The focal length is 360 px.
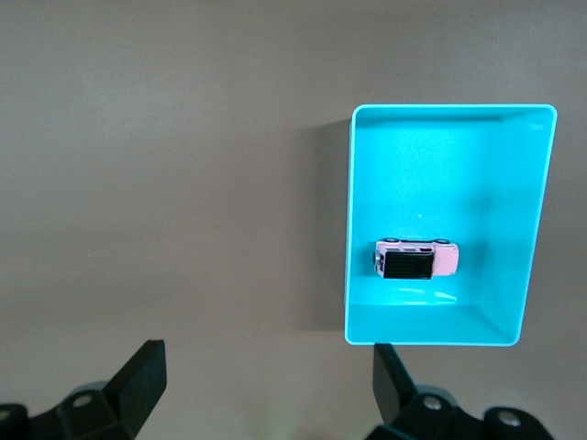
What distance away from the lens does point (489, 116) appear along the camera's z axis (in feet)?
1.636

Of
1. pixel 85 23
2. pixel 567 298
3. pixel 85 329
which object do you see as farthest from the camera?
pixel 85 329

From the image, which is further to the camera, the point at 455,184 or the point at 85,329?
the point at 85,329

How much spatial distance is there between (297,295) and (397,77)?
0.371 meters

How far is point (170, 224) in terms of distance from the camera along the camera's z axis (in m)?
0.570

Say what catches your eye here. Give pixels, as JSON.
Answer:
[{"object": "bin", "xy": [357, 229]}]

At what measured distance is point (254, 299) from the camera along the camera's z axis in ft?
1.956

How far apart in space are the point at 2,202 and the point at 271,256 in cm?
44.5

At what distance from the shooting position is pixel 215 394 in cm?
64.2

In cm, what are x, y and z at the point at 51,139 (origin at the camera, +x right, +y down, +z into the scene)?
(-37.7, -12.6, 54.3)

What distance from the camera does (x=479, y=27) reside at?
0.491 metres

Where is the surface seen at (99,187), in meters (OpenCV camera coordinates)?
(-0.311, -0.054, 0.559)

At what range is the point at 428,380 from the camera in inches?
24.49

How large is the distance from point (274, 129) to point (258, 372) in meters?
0.419

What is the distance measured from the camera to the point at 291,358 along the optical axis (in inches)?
24.43

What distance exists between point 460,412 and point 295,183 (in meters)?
0.459

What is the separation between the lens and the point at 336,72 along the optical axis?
20.07 inches

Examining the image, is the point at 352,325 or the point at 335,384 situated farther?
the point at 335,384
